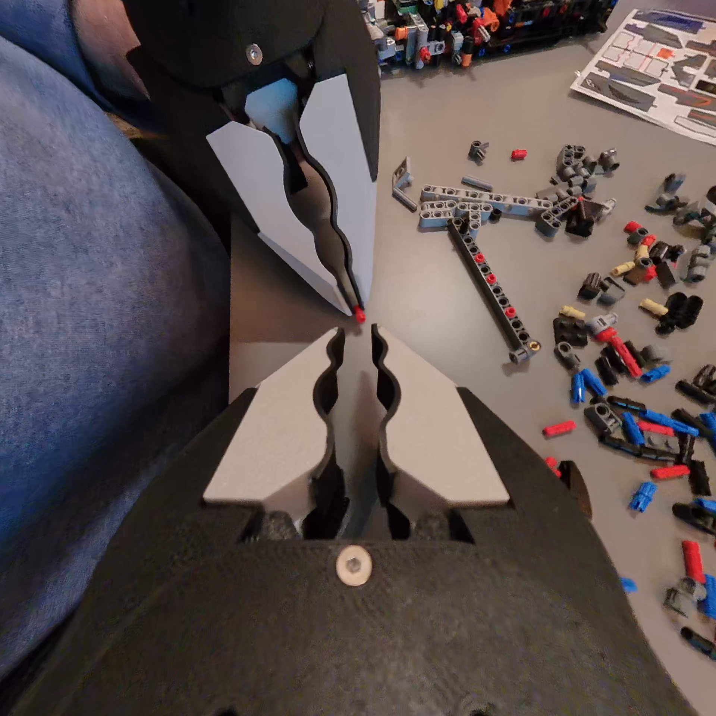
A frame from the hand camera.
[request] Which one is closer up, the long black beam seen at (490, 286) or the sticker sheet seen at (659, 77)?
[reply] long black beam
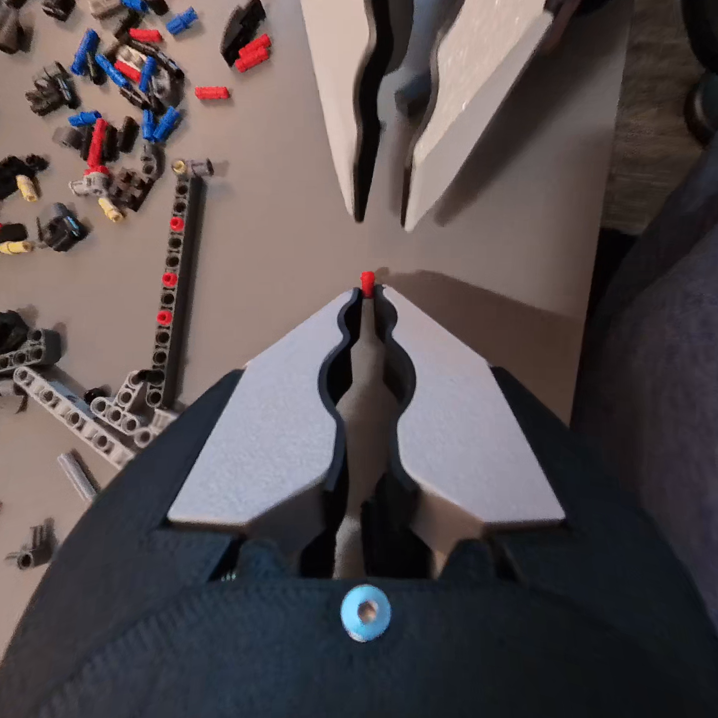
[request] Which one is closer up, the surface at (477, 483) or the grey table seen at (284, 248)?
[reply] surface at (477, 483)
